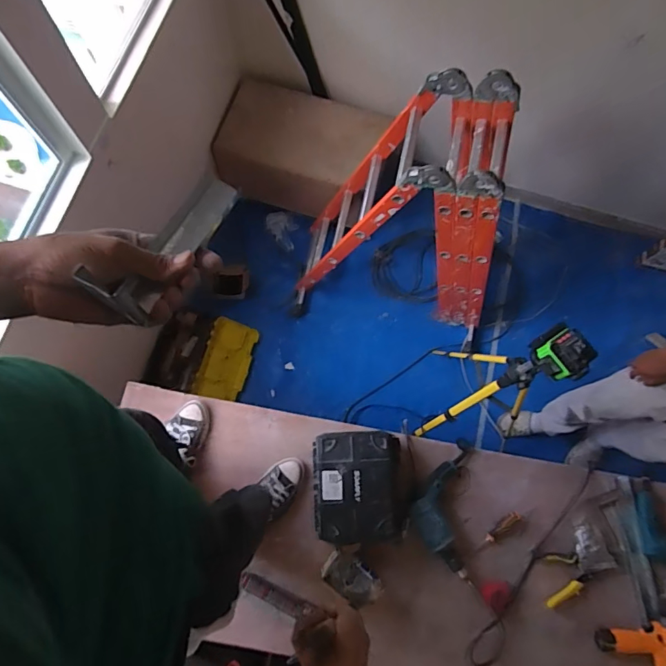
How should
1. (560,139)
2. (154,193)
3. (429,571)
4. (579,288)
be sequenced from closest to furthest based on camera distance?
1. (429,571)
2. (154,193)
3. (560,139)
4. (579,288)

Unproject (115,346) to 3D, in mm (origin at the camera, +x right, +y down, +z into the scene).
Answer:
(-724, 45, 1580)

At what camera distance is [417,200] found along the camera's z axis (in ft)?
7.01

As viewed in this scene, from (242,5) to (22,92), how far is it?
2.578ft

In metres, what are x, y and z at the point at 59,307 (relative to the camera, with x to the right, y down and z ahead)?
(-0.228, -0.022, 0.395)

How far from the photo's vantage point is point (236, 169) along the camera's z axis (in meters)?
1.85

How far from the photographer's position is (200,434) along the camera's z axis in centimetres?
133.6

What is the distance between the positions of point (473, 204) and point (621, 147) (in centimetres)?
112.8

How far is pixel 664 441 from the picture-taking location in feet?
4.74

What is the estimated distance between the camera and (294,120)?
2.02m

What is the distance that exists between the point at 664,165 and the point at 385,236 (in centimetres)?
115.2

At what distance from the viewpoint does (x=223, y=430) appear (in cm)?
135.1

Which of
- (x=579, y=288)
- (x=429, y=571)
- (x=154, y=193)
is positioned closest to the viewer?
(x=429, y=571)

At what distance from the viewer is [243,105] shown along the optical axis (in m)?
1.99

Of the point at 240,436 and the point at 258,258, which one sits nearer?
the point at 240,436

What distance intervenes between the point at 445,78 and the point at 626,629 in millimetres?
1482

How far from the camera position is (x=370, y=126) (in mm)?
1940

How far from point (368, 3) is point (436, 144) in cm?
61.0

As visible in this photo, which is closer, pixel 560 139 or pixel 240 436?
pixel 240 436

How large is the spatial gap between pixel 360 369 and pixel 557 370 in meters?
1.14

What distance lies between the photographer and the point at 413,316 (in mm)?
2142

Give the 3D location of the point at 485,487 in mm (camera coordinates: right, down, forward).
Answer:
(426, 430, 1326)

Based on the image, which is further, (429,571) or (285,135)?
(285,135)
